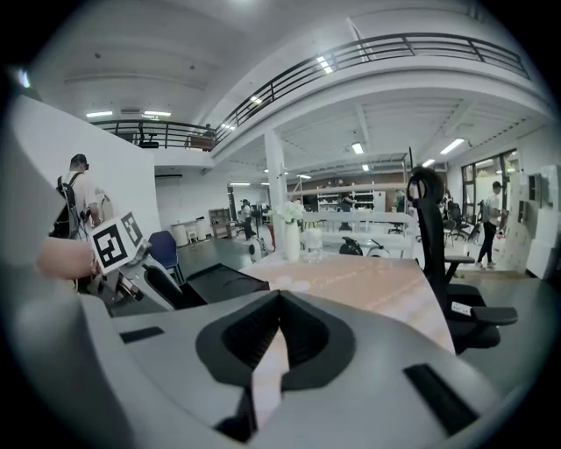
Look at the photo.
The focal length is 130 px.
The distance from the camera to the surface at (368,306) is 276 mm.
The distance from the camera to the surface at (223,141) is 2986 mm.
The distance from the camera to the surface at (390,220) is 1556 mm.
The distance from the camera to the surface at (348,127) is 2424 mm.
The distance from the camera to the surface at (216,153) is 3321 mm.
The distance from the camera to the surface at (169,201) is 3766 mm.
